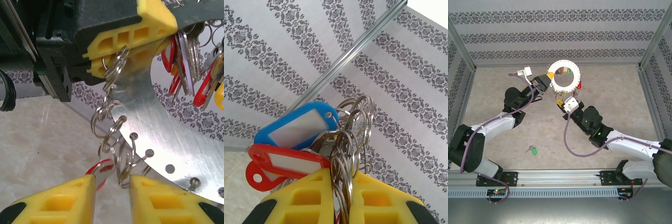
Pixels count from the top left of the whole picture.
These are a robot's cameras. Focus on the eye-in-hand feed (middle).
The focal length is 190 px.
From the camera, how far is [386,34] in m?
0.803

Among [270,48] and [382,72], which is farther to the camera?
[382,72]

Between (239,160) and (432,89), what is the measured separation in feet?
2.526

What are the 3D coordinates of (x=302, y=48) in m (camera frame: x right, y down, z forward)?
(-0.113, -0.215, 0.627)

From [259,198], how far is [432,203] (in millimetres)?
581

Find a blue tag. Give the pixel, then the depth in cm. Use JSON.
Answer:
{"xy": [296, 126], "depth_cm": 11.0}

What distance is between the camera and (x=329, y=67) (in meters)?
0.812

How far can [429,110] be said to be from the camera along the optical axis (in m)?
0.687

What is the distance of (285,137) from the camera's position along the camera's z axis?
0.111m

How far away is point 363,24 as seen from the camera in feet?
2.496

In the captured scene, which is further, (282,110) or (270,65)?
(282,110)

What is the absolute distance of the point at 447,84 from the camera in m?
0.688

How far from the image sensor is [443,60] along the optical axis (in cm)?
71.3

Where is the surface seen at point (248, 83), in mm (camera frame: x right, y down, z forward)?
(-269, -89, 574)

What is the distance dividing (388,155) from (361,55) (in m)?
0.444

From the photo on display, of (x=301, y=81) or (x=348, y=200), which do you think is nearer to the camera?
(x=348, y=200)

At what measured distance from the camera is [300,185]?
74 millimetres

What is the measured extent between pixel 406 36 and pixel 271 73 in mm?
573
